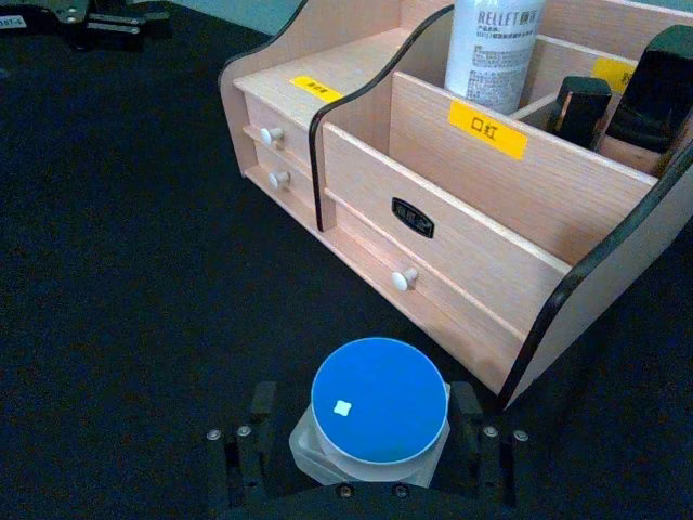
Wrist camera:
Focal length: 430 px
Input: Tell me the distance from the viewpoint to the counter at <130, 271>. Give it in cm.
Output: Its depth is about 29.7 cm.
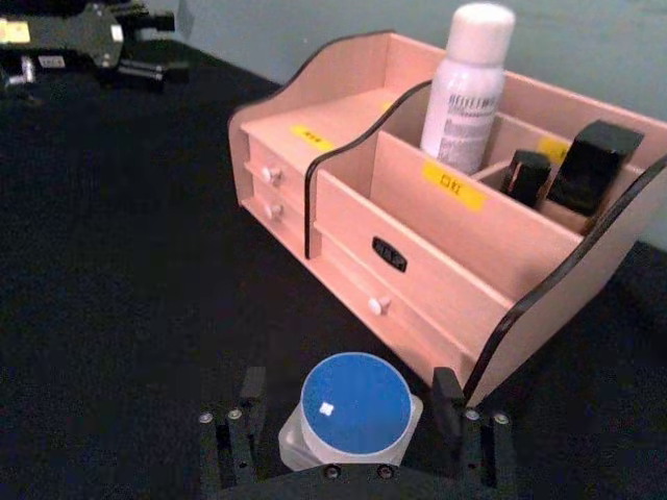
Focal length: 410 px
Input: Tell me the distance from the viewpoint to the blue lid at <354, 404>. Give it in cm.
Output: Its depth is about 19.0 cm.
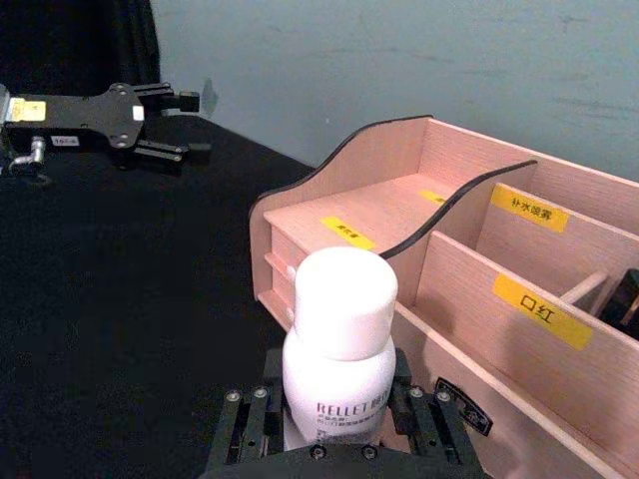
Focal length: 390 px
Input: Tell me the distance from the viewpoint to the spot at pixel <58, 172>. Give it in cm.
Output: Its depth is about 54.2 cm.
